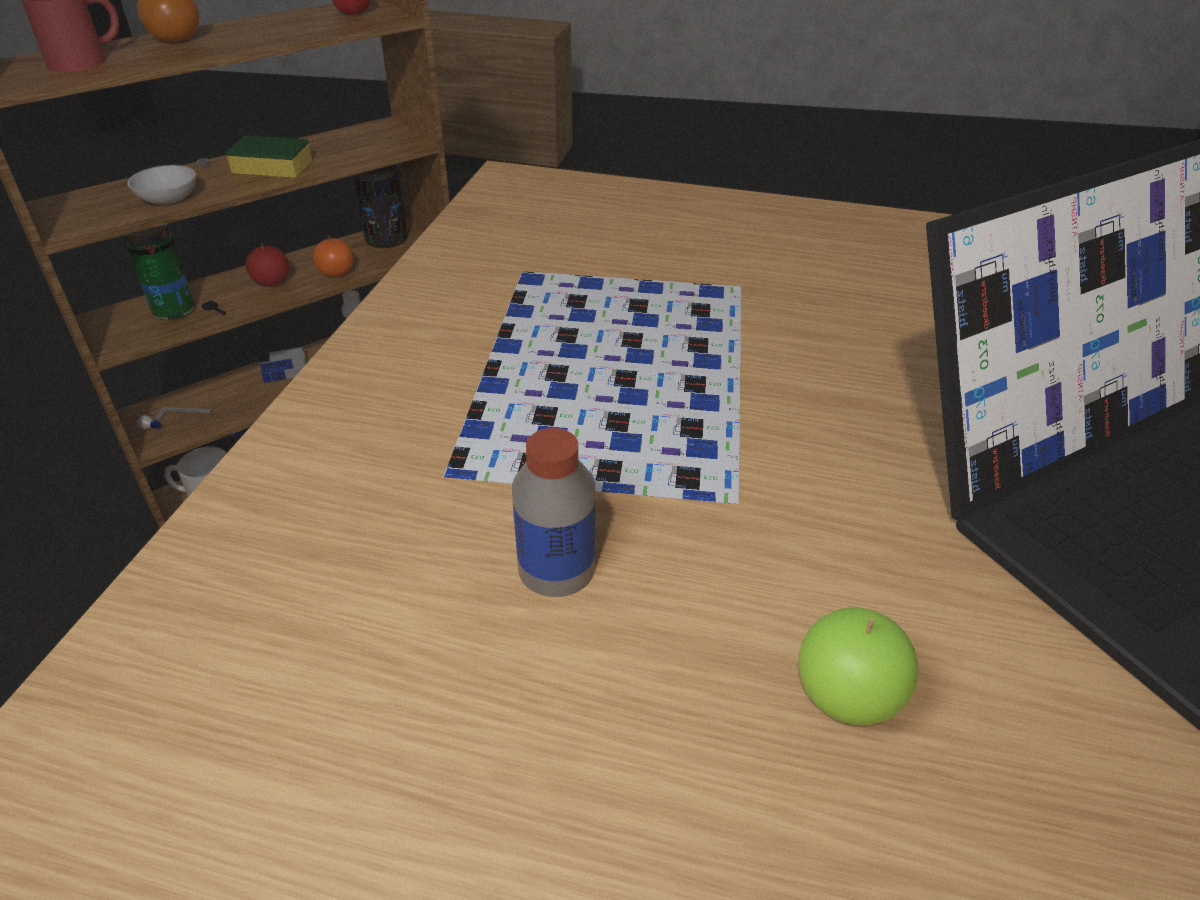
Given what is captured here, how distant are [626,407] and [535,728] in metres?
0.289

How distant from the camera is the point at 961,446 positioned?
22.89 inches

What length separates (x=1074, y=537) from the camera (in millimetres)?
583

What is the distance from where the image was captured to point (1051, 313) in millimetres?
595

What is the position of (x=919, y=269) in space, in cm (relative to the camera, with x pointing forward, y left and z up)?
(87.2, -31.1, 17.6)

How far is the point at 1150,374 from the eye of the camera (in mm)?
657

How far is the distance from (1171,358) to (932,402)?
6.67 inches

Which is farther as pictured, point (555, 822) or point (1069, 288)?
point (1069, 288)

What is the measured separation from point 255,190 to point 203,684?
1.019m

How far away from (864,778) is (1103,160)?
3054mm

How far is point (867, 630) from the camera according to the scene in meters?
0.465

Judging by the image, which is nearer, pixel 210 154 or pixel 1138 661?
pixel 1138 661

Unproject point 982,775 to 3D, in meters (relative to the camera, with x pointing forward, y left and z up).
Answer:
(0.468, -0.200, -0.170)

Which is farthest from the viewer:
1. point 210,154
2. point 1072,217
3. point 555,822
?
point 210,154

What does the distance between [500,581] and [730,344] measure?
0.320m

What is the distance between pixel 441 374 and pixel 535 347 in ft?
0.278

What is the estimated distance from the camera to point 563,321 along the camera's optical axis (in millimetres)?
797

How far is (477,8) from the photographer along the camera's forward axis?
3204 mm

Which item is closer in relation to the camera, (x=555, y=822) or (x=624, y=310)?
(x=555, y=822)

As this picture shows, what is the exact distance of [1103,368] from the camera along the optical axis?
631 millimetres

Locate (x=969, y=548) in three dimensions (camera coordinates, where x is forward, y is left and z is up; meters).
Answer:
(0.591, -0.244, -0.065)

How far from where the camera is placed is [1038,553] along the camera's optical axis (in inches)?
22.51

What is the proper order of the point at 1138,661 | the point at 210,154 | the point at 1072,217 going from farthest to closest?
1. the point at 210,154
2. the point at 1072,217
3. the point at 1138,661
